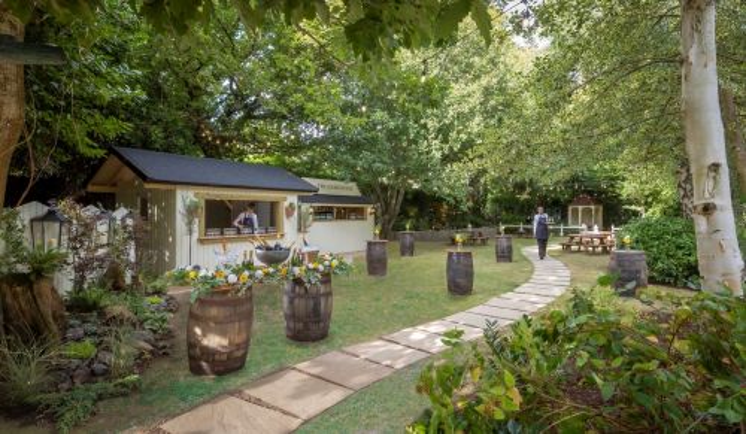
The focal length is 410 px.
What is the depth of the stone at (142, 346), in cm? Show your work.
Edges: (133, 340), (153, 351)
True size ≈ 25.6 cm
Apparent size = √((153 − 133)² + (351 − 340)²) = 23 px
Depth = focal length × true size / apparent size = 410 × 25.6 / 23 = 456.3 cm
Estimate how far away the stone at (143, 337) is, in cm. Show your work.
Edges: (134, 336), (155, 339)
True size ≈ 25.4 cm
Apparent size = √((155 − 134)² + (339 − 336)²) = 21 px
Depth = focal length × true size / apparent size = 410 × 25.4 / 21 = 495.9 cm
